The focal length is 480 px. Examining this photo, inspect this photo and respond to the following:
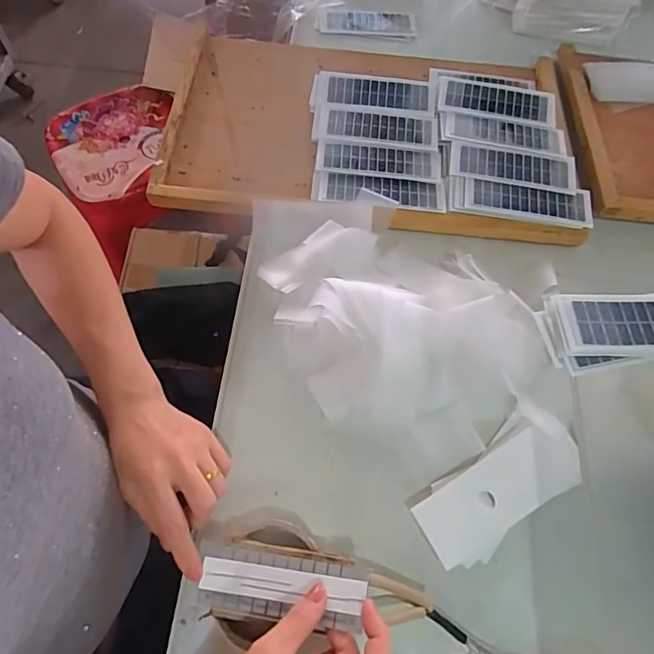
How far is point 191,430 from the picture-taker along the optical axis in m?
0.410

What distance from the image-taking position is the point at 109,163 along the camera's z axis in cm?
94.5

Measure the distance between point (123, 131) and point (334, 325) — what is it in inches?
31.63

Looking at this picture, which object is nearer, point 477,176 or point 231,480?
point 231,480

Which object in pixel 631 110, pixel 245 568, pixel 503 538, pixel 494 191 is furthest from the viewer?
pixel 631 110

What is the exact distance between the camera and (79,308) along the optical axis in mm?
408

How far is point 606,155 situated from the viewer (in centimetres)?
60.8

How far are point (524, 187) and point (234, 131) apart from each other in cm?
36.9

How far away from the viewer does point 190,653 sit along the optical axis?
397mm

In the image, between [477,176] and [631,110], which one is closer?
[477,176]

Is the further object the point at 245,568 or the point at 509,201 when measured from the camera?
the point at 509,201

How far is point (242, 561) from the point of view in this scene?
385mm

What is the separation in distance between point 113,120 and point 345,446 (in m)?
0.907

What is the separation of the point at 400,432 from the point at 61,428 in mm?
285

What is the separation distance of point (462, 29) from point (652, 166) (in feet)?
1.217

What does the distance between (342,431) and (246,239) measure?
0.533 metres

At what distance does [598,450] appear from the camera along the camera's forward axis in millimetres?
448

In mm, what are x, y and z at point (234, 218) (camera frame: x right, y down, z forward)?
(-174, -205, 875)

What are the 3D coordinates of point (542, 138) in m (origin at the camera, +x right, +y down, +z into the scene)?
(0.266, -0.234, 0.576)

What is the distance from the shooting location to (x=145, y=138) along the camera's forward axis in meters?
0.979

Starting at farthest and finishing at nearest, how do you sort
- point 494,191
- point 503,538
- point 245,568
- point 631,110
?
1. point 631,110
2. point 494,191
3. point 503,538
4. point 245,568

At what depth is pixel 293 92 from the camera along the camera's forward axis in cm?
61.7

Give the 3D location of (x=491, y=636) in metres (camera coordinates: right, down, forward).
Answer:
(0.133, 0.248, 0.412)
